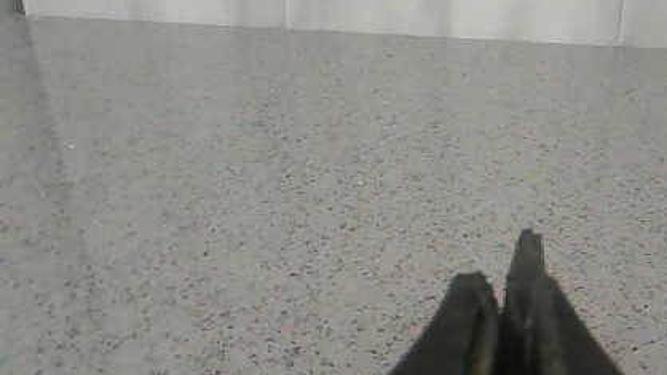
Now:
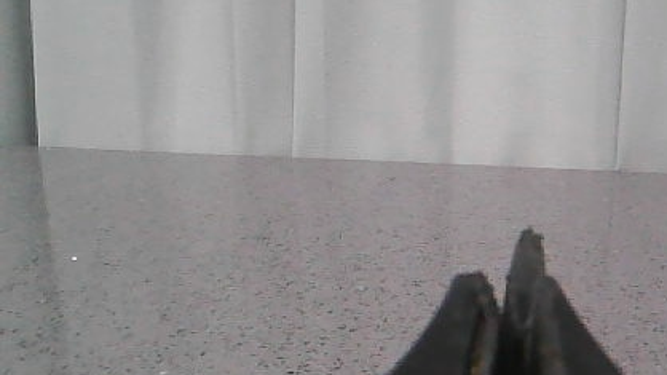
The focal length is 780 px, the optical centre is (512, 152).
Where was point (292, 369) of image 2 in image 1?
[294, 271]
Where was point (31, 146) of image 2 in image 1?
[18, 15]
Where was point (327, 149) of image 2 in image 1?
[322, 21]
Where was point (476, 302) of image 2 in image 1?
on the gripper
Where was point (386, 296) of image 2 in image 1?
[386, 191]
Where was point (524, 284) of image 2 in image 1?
on the gripper
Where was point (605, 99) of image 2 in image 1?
out of view
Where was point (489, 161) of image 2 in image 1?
[488, 36]
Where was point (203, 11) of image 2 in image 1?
out of view
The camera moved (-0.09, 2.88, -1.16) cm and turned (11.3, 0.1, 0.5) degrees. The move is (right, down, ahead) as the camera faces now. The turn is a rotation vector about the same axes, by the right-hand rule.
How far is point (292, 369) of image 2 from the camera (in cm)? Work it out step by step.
Match in image 1: (294, 271)
Lens distortion: small
Corrected for the turn = (294, 271) rotated by (-11.3, -0.1, -0.5) degrees = (283, 438)
Shift in y = 438 − 369 = 69 px
Pixels from centre = 438 − 152 = 286 px
Depth = (focal length × move down − pixels from centre × move ahead) ÷ shift = (780 × 2.88 − 286 × (-1.16)) ÷ 69 = (2246.4 − (-331.76)) ÷ 69 = 2578.16 ÷ 69 = 37.4 cm
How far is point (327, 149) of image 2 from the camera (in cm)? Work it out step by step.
Match in image 1: (322, 21)
Lens distortion: small
Corrected for the turn = (322, 21) rotated by (-11.3, -0.1, -0.5) degrees = (323, 178)
Shift in y = 178 − 149 = 29 px
Pixels from centre = 178 − 152 = 26 px
Depth = (focal length × move down − pixels from centre × move ahead) ÷ shift = (780 × 2.88 − 26 × (-1.16)) ÷ 29 = (2246.4 − (-30.16)) ÷ 29 = 2276.56 ÷ 29 = 78.5 cm
